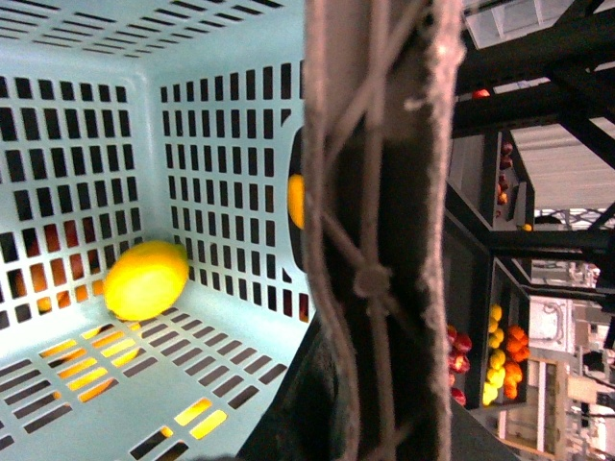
> Is the breadth of the yellow lemon smaller than 5 cm? Return a boolean.
false
> distance from camera to the yellow lemon?
Roughly 30.0 cm.
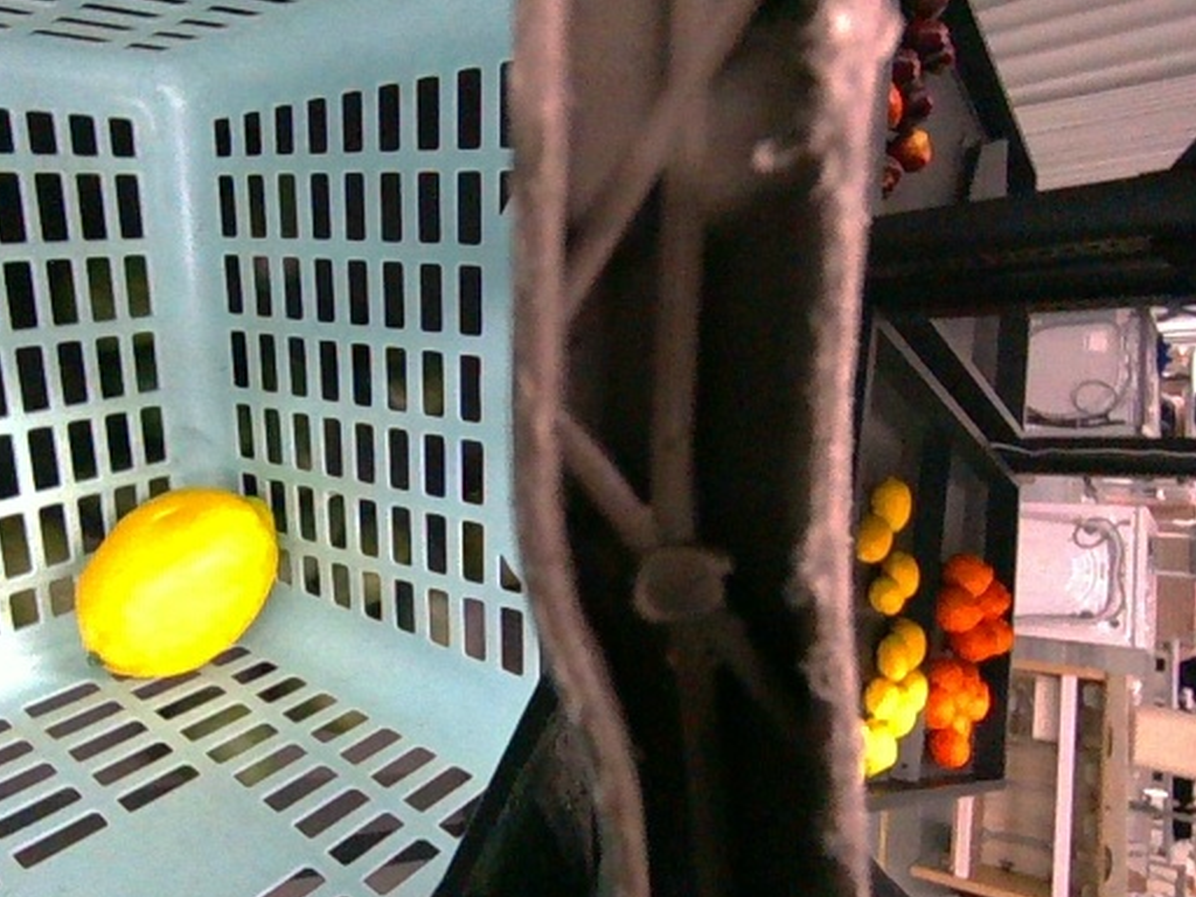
> distance from camera to the yellow lemon?
Roughly 30.8 cm.
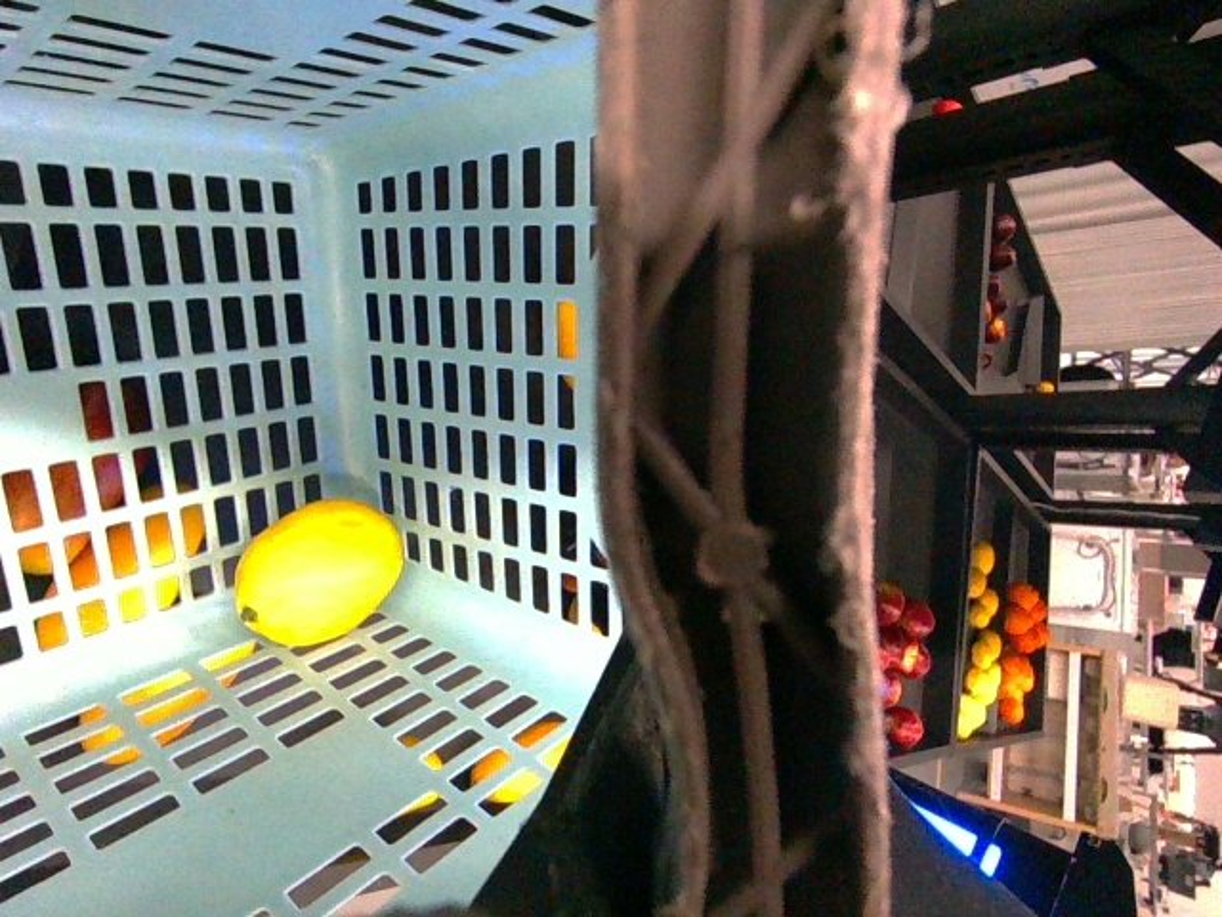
> distance from camera to the yellow lemon?
Roughly 31.4 cm.
